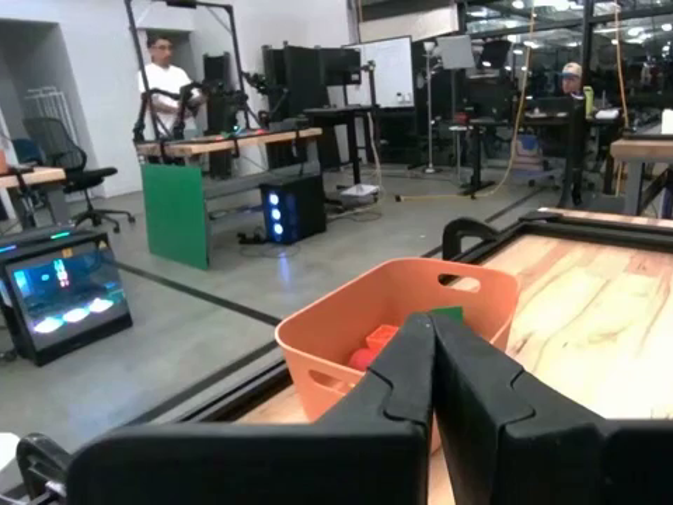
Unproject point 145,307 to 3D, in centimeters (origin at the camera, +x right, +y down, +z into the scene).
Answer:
(-106.3, 31.2, 266.8)

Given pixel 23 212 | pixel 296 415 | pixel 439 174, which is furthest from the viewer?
pixel 439 174

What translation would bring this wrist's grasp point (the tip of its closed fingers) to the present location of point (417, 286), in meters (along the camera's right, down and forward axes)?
(0.063, 0.016, 0.361)

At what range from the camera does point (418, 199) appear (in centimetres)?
381.4

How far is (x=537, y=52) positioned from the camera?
11.838 feet

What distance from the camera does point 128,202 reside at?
479.8cm

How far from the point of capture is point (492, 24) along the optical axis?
3.808 m

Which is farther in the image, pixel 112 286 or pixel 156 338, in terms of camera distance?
pixel 112 286

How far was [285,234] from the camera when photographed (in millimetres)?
3442

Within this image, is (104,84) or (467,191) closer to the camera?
(467,191)

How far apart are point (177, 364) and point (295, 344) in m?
1.849

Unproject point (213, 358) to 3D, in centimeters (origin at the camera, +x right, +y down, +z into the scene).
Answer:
(-52.6, 46.2, 204.0)

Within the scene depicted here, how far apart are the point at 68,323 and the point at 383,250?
1.749 metres

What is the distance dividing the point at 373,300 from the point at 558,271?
229 millimetres

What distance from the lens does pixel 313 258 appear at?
9.682ft

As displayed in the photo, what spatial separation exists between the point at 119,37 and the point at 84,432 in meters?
4.295

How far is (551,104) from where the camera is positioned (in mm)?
3242

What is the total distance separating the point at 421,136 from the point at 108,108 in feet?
10.191

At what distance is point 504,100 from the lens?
11.049 ft

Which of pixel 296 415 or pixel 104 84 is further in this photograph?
pixel 104 84

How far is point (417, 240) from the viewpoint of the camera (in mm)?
2956

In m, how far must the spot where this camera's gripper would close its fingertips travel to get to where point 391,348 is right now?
0.027

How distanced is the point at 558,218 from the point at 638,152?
1.016m

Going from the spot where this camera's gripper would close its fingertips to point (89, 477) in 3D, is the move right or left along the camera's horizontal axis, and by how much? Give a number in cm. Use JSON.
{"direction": "left", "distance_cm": 4.2}

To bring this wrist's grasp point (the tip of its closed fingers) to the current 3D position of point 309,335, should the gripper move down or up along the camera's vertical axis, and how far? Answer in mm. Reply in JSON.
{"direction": "down", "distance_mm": 49}

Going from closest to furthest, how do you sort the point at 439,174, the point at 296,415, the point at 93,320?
the point at 296,415, the point at 93,320, the point at 439,174

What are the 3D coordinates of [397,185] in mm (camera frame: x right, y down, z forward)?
(578, -620, 4207)
